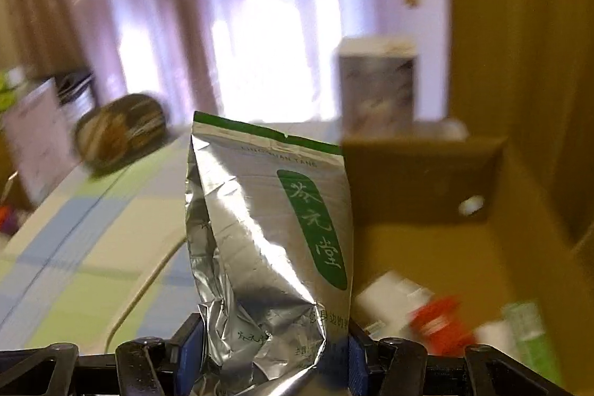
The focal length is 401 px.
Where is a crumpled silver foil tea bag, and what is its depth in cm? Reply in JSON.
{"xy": [271, 253], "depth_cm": 12.8}
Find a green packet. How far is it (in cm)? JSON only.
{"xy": [532, 339], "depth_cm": 28.6}
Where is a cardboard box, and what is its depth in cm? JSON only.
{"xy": [441, 200], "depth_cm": 47.7}
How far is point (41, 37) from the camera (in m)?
1.63
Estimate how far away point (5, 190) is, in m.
1.15
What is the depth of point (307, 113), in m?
1.65
